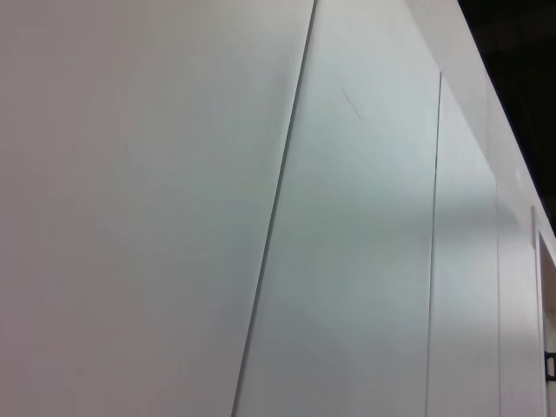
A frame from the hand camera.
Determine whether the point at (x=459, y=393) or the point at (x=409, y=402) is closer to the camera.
The point at (x=409, y=402).

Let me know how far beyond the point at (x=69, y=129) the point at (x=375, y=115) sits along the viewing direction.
0.407m.

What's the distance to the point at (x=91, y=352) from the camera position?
0.335m.

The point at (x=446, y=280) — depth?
0.935m.

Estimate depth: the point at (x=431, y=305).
0.858m.

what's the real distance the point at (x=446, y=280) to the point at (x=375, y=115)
0.356m.

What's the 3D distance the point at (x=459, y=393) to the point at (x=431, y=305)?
0.195m.

